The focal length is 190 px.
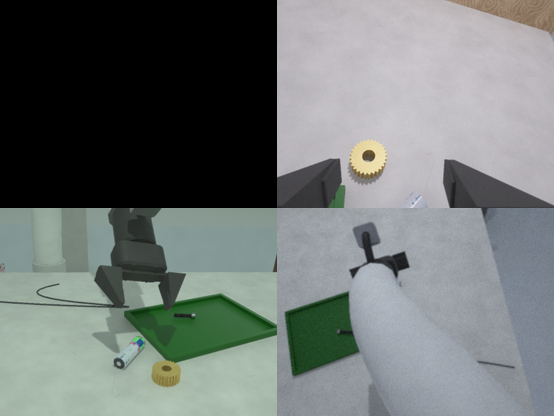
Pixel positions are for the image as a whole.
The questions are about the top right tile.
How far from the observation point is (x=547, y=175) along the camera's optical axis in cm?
26.1

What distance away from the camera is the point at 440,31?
44.7 centimetres

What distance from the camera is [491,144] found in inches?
10.74

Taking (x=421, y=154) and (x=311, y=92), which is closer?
(x=421, y=154)

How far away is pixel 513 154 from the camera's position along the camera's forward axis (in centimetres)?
27.0

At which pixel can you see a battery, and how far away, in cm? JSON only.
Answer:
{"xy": [411, 206], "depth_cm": 18.1}

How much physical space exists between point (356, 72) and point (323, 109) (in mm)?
87

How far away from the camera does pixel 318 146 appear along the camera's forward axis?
21.7cm

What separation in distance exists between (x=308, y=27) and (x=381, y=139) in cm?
27.6

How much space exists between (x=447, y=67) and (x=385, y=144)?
8.01 inches

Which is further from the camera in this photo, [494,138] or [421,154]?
[494,138]

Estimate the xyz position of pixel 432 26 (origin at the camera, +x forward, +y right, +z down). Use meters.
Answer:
(0.456, 0.042, -0.193)

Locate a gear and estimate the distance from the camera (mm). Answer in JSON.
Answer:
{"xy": [365, 152], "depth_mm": 211}

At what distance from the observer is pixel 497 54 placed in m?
0.43

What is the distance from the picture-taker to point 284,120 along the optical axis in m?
0.23

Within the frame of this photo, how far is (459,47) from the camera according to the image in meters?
0.42

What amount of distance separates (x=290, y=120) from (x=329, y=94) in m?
0.06

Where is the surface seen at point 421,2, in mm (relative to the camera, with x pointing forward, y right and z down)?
(530, 16, -295)
